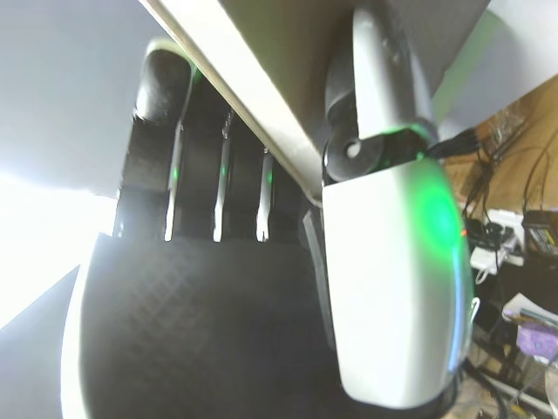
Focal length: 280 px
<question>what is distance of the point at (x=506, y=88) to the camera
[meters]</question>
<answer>The point at (x=506, y=88) sits 0.371 meters from the camera.</answer>
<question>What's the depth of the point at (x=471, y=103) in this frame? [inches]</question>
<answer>Looking through the camera, the point at (x=471, y=103) is about 16.6 inches away.</answer>
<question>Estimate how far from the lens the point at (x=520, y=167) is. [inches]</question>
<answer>In camera coordinates, the point at (x=520, y=167) has a depth of 24.2 inches.</answer>
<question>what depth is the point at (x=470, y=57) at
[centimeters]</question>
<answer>The camera sees the point at (x=470, y=57) at a depth of 27.2 centimeters.</answer>
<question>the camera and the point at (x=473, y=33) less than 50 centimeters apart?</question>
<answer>yes</answer>
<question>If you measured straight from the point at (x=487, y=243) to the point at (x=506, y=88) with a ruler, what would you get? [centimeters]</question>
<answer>The vector from the point at (x=487, y=243) to the point at (x=506, y=88) has a length of 43.9 centimeters.</answer>
